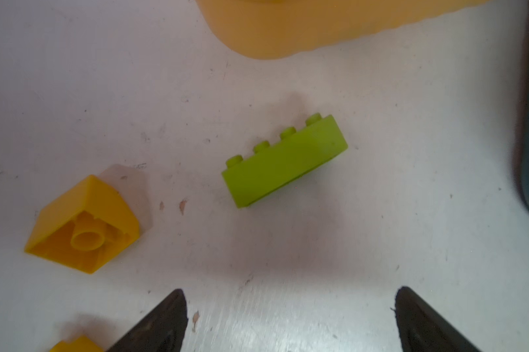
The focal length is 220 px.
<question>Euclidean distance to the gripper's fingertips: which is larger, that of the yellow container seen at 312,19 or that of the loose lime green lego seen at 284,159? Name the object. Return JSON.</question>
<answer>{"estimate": "yellow container"}</answer>
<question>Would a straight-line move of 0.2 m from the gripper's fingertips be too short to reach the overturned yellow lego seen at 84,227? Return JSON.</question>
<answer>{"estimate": false}</answer>
